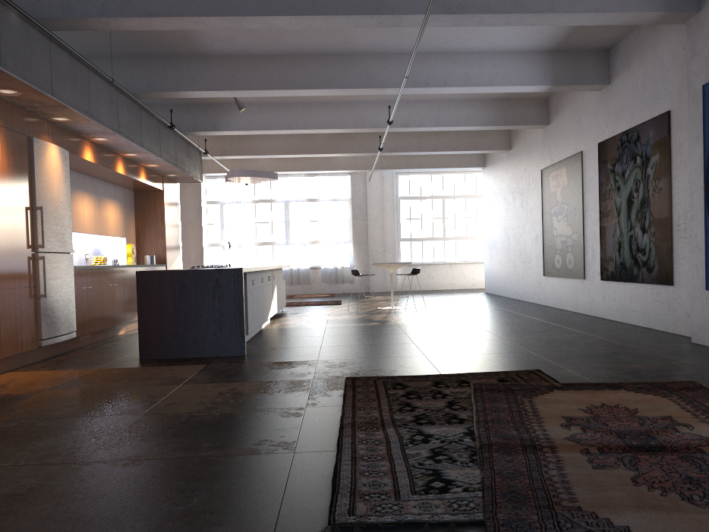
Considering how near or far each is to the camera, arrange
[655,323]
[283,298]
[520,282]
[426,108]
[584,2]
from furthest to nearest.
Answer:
1. [520,282]
2. [283,298]
3. [426,108]
4. [655,323]
5. [584,2]

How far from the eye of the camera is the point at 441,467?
308 centimetres

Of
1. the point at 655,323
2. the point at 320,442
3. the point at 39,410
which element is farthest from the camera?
the point at 655,323

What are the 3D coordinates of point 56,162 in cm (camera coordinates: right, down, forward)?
(-343, -119, 791)

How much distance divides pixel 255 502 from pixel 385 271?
18411 mm

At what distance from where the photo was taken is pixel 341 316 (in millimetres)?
12119

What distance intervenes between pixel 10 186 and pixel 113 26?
1.93m

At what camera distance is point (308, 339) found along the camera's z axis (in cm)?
871

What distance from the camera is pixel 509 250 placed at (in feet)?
52.3

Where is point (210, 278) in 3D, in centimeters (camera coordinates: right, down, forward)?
(-156, 14, 737)

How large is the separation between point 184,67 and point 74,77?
8.04ft

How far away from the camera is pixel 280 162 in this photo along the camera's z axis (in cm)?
1832

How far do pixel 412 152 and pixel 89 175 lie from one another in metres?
7.47

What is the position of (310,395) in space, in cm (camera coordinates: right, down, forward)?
(-33, 97, 506)

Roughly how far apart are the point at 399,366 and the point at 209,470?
3189mm

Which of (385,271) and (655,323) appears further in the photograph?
(385,271)

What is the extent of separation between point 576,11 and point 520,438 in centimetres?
504

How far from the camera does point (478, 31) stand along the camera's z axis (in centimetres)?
885

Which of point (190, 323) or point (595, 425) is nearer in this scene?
point (595, 425)

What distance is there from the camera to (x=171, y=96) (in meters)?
9.90

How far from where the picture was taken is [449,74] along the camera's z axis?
973cm

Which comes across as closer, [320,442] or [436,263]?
[320,442]

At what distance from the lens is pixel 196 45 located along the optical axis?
9.20 m
